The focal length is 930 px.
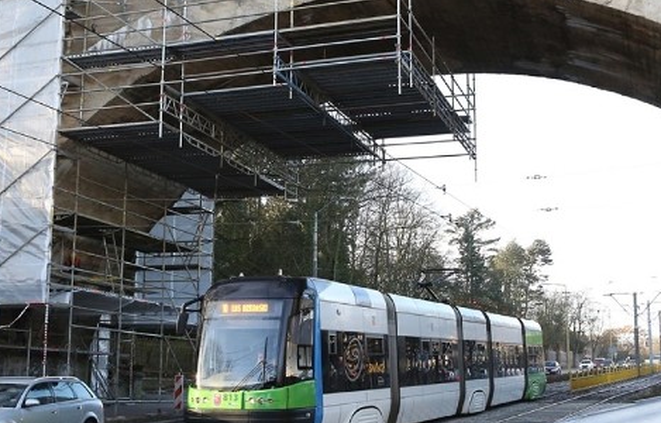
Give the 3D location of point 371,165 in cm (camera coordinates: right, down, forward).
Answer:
(215, -243, 4940)

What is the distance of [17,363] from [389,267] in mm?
29273

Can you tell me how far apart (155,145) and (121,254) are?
4.34 meters

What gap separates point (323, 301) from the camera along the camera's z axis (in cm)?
1742

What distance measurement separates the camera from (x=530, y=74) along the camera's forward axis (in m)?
28.0

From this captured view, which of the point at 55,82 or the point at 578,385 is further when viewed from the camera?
the point at 578,385

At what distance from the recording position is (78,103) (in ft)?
85.1

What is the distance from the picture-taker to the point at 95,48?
2542cm

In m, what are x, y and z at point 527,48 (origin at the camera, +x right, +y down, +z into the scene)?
(5.43, -4.49, 25.83)

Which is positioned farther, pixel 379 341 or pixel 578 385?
pixel 578 385

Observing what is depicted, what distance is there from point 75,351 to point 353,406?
12.4 m

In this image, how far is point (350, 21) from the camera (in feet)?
73.0

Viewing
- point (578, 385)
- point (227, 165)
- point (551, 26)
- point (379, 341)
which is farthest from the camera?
point (578, 385)

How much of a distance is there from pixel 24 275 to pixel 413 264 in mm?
32410

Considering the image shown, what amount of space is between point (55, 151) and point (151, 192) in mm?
5688

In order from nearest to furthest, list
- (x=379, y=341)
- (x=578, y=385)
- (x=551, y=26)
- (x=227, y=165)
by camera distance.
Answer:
(x=379, y=341)
(x=551, y=26)
(x=227, y=165)
(x=578, y=385)

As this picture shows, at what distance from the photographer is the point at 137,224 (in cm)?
2996

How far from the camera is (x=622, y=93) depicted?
2697 centimetres

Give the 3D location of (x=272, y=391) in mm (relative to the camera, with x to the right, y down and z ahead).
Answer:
(-980, 3031, 15827)

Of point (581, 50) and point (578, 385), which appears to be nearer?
point (581, 50)

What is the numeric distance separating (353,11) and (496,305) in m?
56.9

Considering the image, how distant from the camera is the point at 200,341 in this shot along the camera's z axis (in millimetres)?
16761

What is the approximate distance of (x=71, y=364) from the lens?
2793 cm
